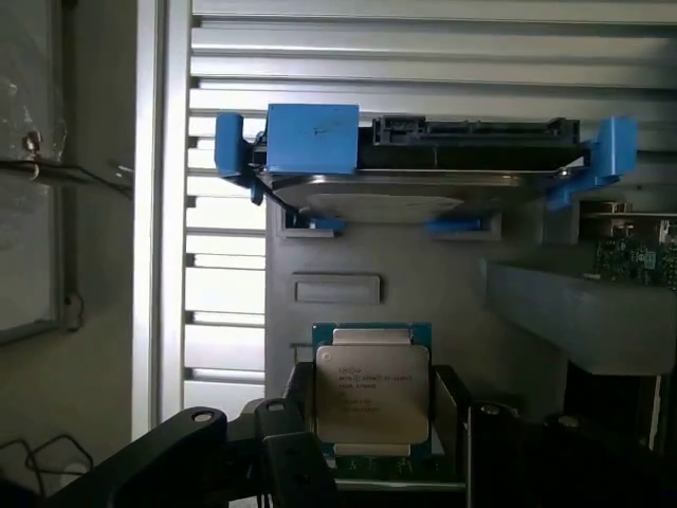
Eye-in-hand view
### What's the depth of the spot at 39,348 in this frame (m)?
Its depth is about 1.156 meters.

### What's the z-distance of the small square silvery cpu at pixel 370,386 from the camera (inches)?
Looks like 5.5 inches.

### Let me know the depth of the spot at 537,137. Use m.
0.120 meters.

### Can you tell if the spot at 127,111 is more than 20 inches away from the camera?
yes

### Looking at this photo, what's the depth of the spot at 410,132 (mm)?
The camera is 122 millimeters from the spot at 410,132.

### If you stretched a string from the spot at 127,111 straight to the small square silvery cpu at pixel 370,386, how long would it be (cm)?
It comes to 119.9 centimeters.

